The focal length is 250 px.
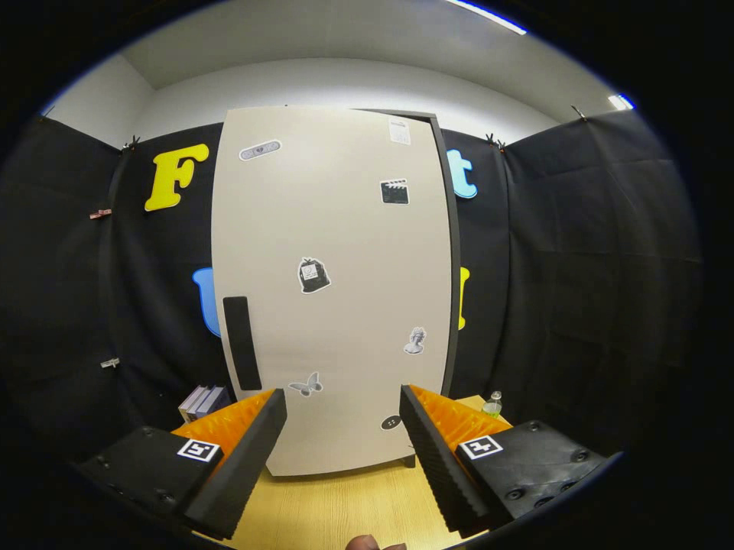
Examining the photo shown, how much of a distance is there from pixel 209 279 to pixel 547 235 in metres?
1.313

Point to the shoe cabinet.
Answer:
(444,252)

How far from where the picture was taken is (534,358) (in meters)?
0.897

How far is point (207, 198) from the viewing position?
69.1 centimetres

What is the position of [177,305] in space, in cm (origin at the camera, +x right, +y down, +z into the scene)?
(-64.6, 11.3, 67.4)

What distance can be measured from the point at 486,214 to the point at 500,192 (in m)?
0.184

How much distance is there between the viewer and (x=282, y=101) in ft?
2.664

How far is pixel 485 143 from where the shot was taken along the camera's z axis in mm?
1018

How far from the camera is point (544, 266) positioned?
0.894m

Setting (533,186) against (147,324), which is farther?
(533,186)

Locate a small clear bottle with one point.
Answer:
[494,403]

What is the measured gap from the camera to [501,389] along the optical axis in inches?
41.38

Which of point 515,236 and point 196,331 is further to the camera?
point 515,236

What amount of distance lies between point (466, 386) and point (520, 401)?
318mm

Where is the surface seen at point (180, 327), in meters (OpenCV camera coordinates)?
(-0.635, 0.202, 0.671)

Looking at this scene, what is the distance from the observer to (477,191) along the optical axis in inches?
39.33

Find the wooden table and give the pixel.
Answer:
(337, 504)

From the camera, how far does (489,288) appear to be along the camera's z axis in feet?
3.403

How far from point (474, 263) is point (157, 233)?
4.110 ft

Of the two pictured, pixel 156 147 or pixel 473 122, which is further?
pixel 473 122
